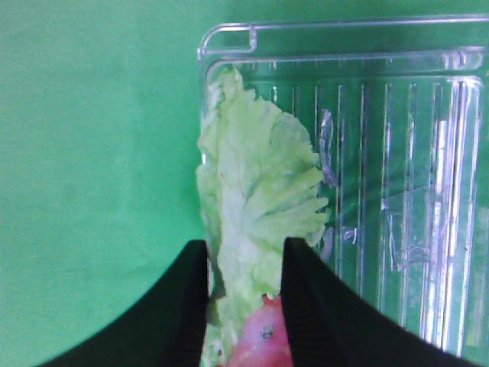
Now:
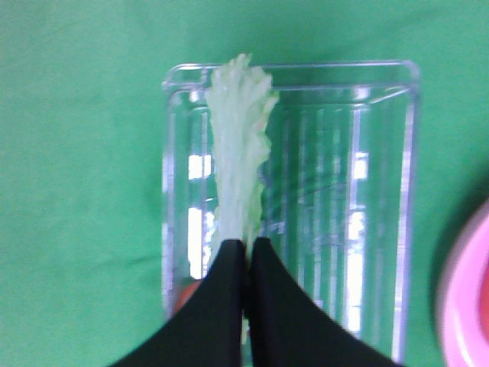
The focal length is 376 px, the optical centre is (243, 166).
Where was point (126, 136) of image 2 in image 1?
[155, 118]
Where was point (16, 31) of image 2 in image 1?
out of view
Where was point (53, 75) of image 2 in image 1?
[63, 41]
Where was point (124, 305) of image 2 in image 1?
hidden
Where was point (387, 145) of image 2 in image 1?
out of view
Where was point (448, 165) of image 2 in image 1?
out of view
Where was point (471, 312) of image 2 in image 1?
out of view
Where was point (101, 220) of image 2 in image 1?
[130, 219]
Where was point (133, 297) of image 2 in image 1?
hidden
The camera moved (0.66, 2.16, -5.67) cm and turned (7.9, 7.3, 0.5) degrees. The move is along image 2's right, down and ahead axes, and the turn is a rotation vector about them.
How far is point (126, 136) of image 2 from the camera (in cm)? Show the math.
Same point in image 1: (155, 118)
Lens distortion: small
Corrected for the turn = (155, 118) rotated by (-7.9, -7.3, -0.5) degrees = (103, 170)
Shift in y = 170 - 136 = 34 px
Pixels from centre = 170 - 166 = 4 px
Depth = (focal length × move down - pixels from centre × move ahead) / shift = (376 × 2.16 - 4 × (-5.67)) / 34 = (812.16 - (-22.68)) / 34 = 834.84 / 34 = 24.6 cm
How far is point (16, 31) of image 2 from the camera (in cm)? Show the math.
Same point in image 1: out of view, so can't triangulate
Estimated depth ≈ 23.3 cm
